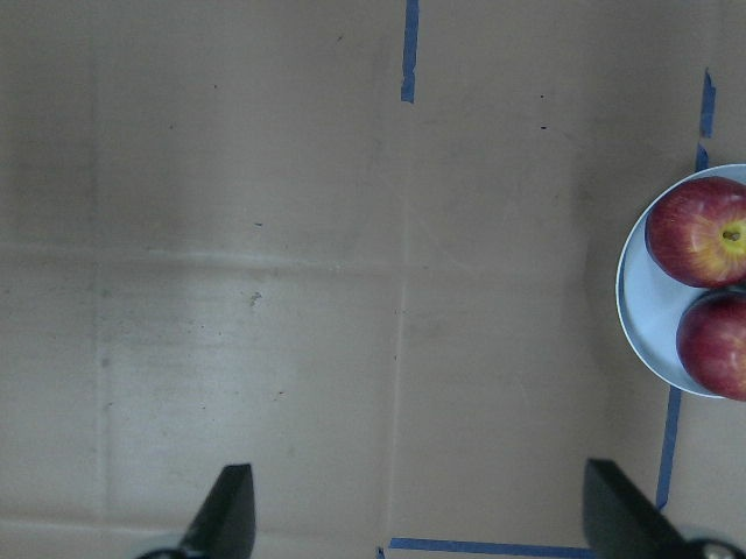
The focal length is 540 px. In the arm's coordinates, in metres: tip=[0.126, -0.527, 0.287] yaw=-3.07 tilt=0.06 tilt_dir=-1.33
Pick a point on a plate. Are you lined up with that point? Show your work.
Plate: pixel (654, 302)
Spot straight below the gripper: (396, 334)
Offset right in the picture ≈ 0.205 m
Offset up in the picture ≈ 0.024 m
Picture right, in the arm's axes = (cos(yaw), sin(yaw)) = (cos(-3.07), sin(-3.07)) = (-0.997, -0.072)
Picture up, in the arm's axes = (-sin(yaw), cos(yaw)) = (0.072, -0.997)
Move = offset right × picture right + offset up × picture up = 0.205 × (-0.997, -0.072) + 0.024 × (0.072, -0.997) = (-0.203, -0.039) m
New position = tip + move = (0.126, -0.527) + (-0.203, -0.039) = (-0.077, -0.566) m
Length of the move = √((-0.203)² + (-0.039)²) = 0.207 m
Lined up (within 0.02 m)? 0.207 ≥ 0.02, so no
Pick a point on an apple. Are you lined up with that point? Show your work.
Apple: pixel (695, 226)
Spot straight below the gripper: (396, 334)
Offset right in the picture ≈ 0.201 m
Offset up in the picture ≈ 0.081 m
Picture right, in the arm's axes = (cos(yaw), sin(yaw)) = (cos(-3.07), sin(-3.07)) = (-0.997, -0.072)
Picture up, in the arm's axes = (-sin(yaw), cos(yaw)) = (0.072, -0.997)
Move = offset right × picture right + offset up × picture up = 0.201 × (-0.997, -0.072) + 0.081 × (0.072, -0.997) = (-0.195, -0.095) m
New position = tip + move = (0.126, -0.527) + (-0.195, -0.095) = (-0.069, -0.622) m
Length of the move = √((-0.195)² + (-0.095)²) = 0.217 m
Lined up (within 0.02 m)? 0.217 ≥ 0.02, so no
